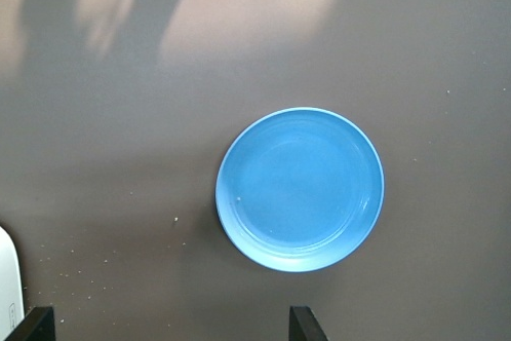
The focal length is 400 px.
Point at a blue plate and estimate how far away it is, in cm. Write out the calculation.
Pixel: (301, 185)
Opposite edges: (215, 190), (383, 190)
Size in pixels = 383 - 215 = 168 px
True size ~ 19.8 cm
Depth = focal length * true size / size in pixels = 400 * 19.8 / 168 = 47.1 cm
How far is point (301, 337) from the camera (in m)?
0.13
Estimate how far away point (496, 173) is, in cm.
49.9
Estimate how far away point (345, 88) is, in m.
0.47
